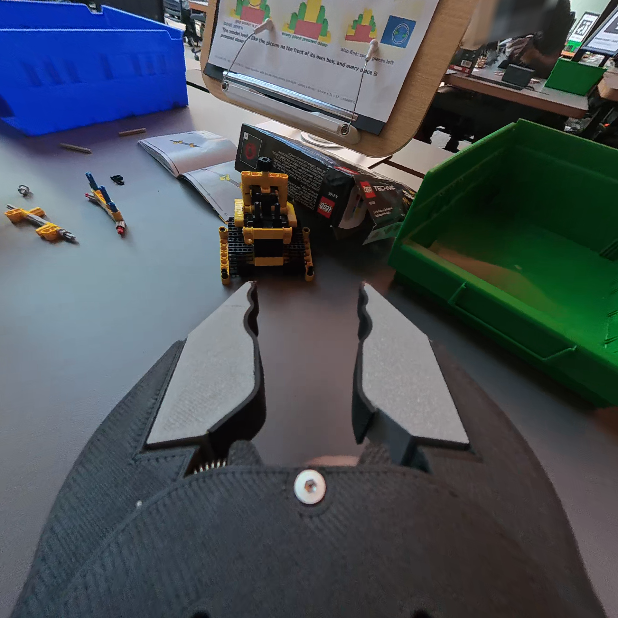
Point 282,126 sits 48.6 centimeters from the camera.
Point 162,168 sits 34.5 centimeters from the camera.
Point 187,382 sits 7.6 centimeters from the camera.
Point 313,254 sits 27.3 centimeters from the camera.
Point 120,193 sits 29.8 centimeters from the camera.
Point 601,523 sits 15.2 centimeters from the camera.
